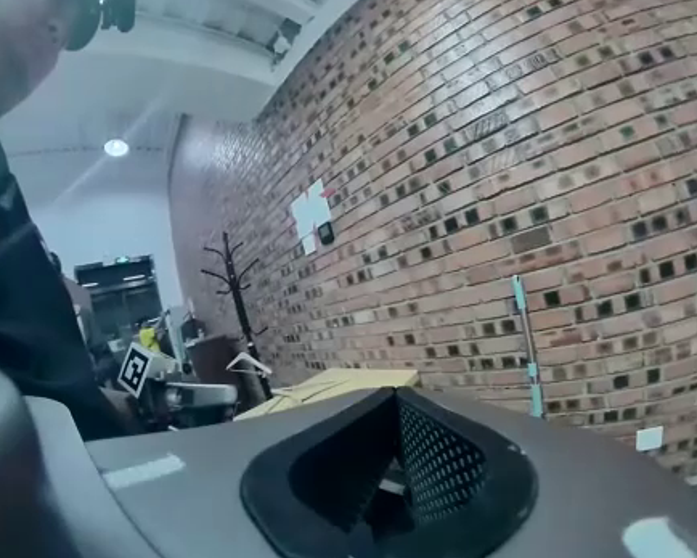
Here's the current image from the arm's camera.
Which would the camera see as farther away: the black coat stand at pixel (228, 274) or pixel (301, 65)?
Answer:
The black coat stand at pixel (228, 274)
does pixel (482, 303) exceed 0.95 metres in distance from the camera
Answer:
No
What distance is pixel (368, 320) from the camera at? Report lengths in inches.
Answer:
Approx. 42.1 inches
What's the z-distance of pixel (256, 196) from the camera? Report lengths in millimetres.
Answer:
Approx. 1685 millimetres
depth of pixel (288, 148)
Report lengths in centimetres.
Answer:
Approx. 131.2 centimetres
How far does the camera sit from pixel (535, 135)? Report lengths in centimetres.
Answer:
Approx. 47.9 centimetres
